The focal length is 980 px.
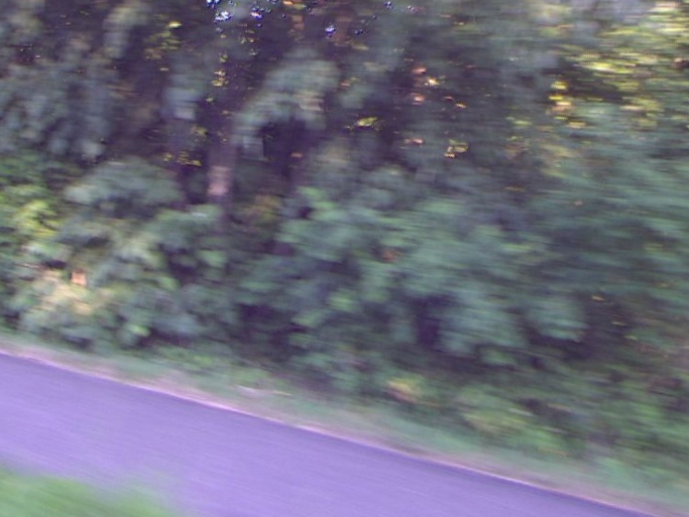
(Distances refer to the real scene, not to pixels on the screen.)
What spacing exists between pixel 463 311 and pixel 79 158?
515cm

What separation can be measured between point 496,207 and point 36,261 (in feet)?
14.9

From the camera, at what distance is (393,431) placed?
7.17 metres

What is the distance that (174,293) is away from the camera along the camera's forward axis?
9.25 metres

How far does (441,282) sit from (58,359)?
324 cm

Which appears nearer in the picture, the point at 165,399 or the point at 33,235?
the point at 165,399

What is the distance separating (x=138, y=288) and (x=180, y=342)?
98 centimetres

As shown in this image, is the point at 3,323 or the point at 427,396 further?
the point at 3,323

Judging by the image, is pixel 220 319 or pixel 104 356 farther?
pixel 220 319

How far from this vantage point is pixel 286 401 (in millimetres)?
7665

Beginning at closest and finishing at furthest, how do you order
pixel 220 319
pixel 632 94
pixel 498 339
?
pixel 498 339 < pixel 220 319 < pixel 632 94

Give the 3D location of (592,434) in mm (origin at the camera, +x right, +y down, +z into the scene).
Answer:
(1724, 1185, 7047)

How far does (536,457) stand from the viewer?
23.7 feet

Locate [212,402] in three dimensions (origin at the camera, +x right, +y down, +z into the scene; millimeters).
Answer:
(-979, 1019, 7192)

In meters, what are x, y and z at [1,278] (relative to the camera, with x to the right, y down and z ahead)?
(-3.56, 0.20, 9.89)

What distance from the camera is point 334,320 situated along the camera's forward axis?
872cm

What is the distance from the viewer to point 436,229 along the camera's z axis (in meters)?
7.49

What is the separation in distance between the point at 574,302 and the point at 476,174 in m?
1.89

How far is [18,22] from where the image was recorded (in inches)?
325

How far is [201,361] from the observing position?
28.0 feet

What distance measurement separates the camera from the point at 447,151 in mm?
8505

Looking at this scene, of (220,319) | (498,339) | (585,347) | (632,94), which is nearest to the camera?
(498,339)

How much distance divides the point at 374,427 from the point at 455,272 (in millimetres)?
1205
